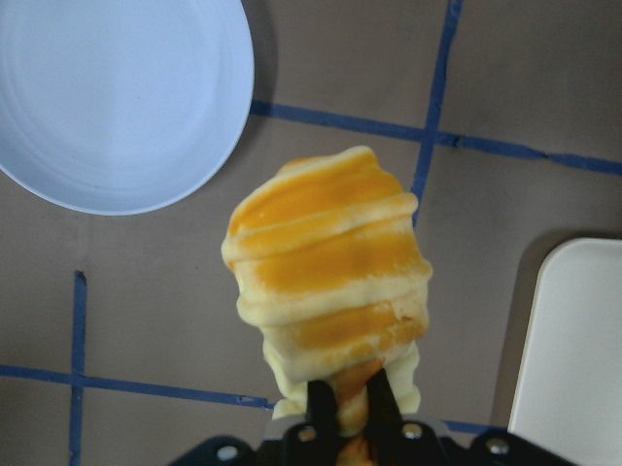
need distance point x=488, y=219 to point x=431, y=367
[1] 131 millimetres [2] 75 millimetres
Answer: [1] 131 millimetres
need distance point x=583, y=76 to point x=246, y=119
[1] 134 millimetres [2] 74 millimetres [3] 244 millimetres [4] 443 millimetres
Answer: [3] 244 millimetres
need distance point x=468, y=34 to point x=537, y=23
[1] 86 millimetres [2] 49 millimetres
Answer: [2] 49 millimetres
